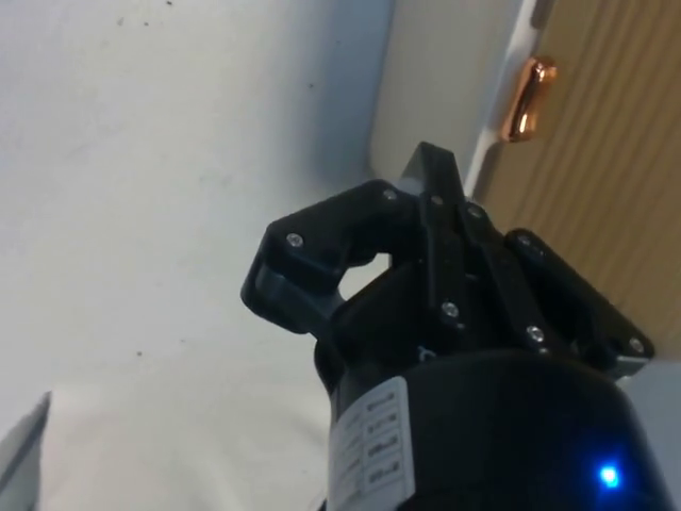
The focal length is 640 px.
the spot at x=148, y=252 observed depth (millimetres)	458
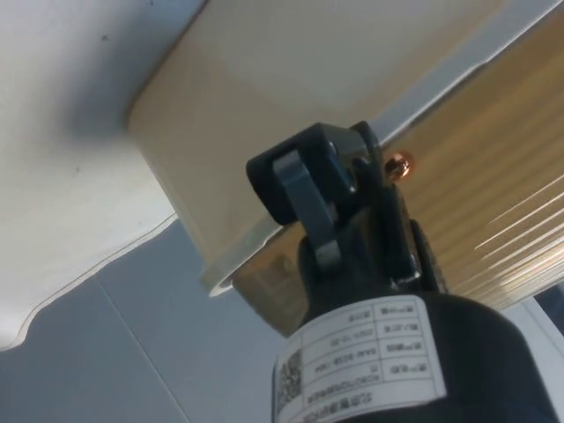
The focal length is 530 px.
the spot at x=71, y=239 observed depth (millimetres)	507
